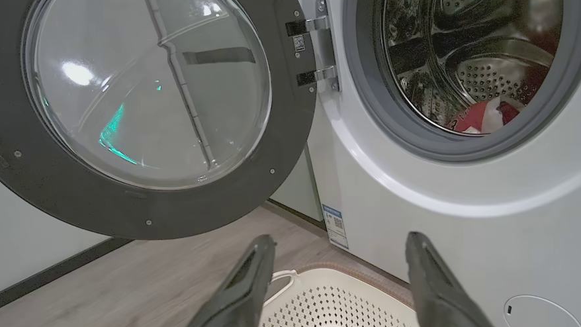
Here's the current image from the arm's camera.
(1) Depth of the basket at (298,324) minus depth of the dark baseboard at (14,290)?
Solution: About -423 millimetres
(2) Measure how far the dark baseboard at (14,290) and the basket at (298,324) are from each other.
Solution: About 927 millimetres
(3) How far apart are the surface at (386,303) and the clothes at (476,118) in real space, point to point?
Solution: About 370 millimetres
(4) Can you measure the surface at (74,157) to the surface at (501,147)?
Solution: About 552 millimetres
